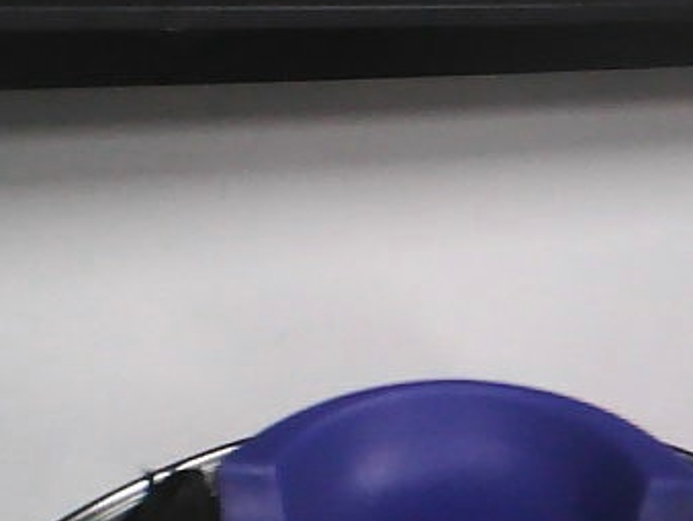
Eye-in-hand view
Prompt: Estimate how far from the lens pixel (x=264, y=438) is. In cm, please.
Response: 12.2 cm

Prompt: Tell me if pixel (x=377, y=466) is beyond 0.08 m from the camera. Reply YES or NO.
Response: YES

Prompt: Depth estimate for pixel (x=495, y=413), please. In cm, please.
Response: 12.5 cm

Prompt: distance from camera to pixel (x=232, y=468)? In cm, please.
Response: 11.5 cm

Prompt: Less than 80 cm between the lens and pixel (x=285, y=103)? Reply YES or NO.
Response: YES

